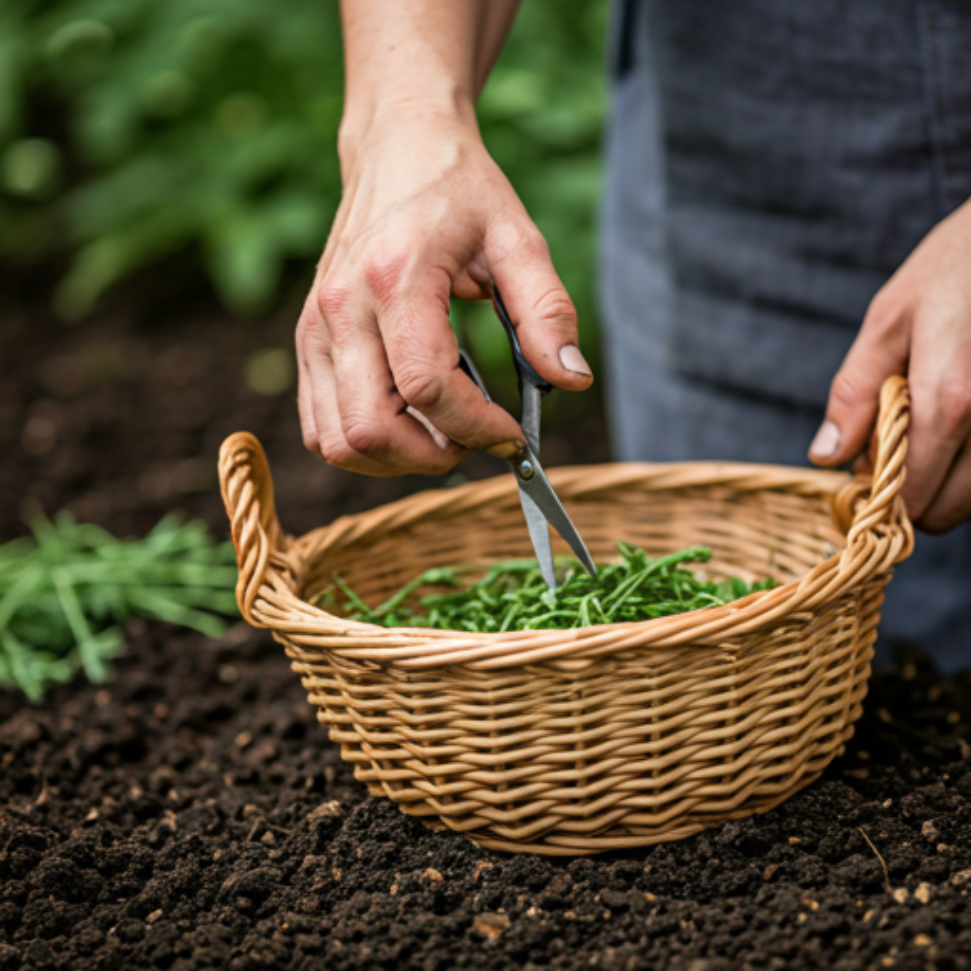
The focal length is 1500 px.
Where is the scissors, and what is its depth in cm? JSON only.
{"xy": [528, 458], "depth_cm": 62.4}
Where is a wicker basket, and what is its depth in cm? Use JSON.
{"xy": [590, 685], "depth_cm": 56.0}
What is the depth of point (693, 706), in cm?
57.2
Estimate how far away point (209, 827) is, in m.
0.658
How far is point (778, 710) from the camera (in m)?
0.587
